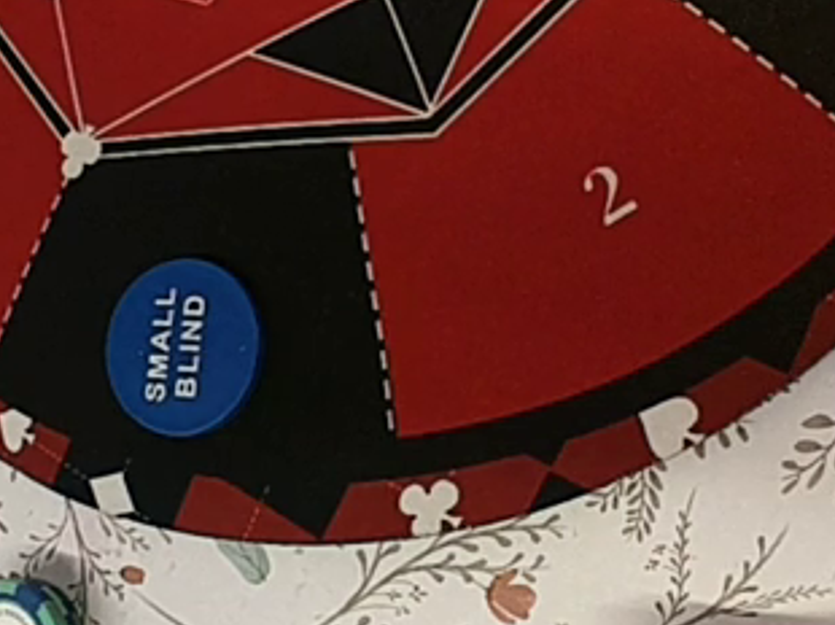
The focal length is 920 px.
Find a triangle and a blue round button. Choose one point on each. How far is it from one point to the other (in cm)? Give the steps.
Triangle: pixel (435, 1), depth: about 23.4 cm
Blue round button: pixel (181, 332), depth: about 24.6 cm
Difference across the image: about 11.2 cm
Depth difference = 24.6 - 23.4 = 1.2 cm
Straight-line distance = sqrt(difference across the image^2 + depth difference^2) = sqrt(11.2^2 + 1.2^2) = 11.3 cm
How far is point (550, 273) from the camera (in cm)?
21.2
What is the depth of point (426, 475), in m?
0.22
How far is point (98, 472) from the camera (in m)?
0.26
